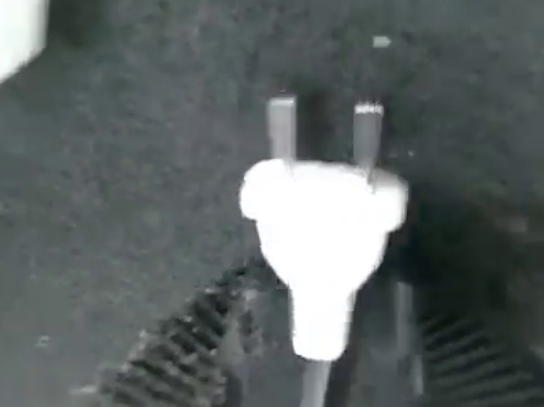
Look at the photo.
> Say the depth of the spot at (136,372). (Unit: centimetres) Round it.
around 10cm
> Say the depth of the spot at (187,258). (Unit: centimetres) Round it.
around 13cm
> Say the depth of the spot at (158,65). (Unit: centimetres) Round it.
around 11cm
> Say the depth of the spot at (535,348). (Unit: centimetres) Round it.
around 13cm
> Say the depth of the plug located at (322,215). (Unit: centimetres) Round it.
around 11cm
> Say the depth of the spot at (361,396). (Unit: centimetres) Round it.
around 15cm
